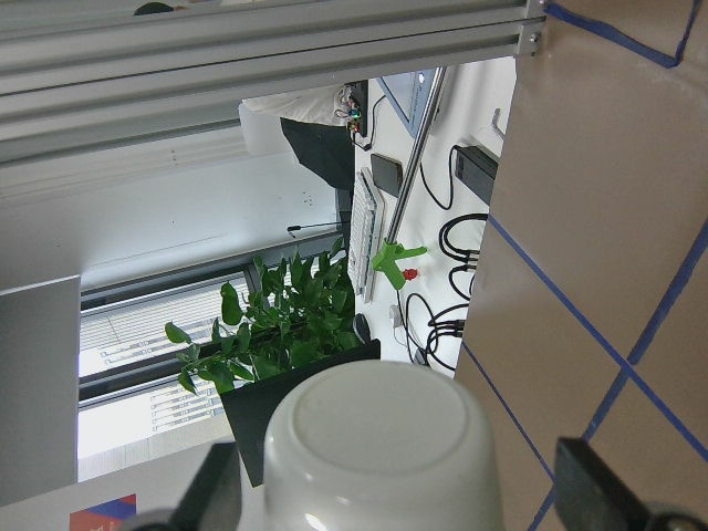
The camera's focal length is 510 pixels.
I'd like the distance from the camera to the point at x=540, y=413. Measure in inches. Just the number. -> 24.5
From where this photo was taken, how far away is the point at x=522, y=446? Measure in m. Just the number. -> 0.687
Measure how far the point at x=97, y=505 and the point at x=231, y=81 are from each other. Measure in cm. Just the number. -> 262.9
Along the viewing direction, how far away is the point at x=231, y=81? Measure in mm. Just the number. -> 380
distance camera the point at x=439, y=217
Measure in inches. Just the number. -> 36.2
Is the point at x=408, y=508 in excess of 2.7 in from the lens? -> yep
